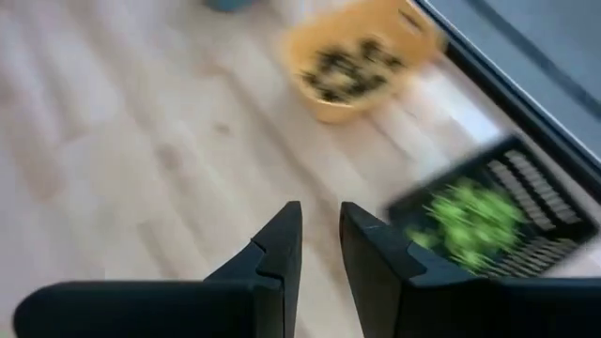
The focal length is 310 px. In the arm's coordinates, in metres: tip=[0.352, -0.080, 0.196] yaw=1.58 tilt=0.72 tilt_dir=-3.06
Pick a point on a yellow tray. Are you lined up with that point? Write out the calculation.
Yellow tray: at (391, 20)
Where the gripper would land if lowered vertically: (321, 259)
Gap right in the image ≈ 0.086 m
Gap up in the image ≈ 0.265 m
Image right, in the arm's axes = (cos(yaw), sin(yaw)) = (cos(1.58), sin(1.58)) = (-0.009, 1.000)
Image up, in the arm's axes = (-sin(yaw), cos(yaw)) = (-1.000, -0.009)
Move = gap right · image right + gap up · image up = 0.086 · (-0.009, 1.000) + 0.265 · (-1.000, -0.009) = (-0.266, 0.084) m
Target = tip + move = (0.352, -0.080) + (-0.266, 0.084) = (0.086, 0.004) m
Length of the move = √((-0.266)² + 0.084²) = 0.279 m
Lined up (within 0.02 m)? 0.279 ≥ 0.02, so no
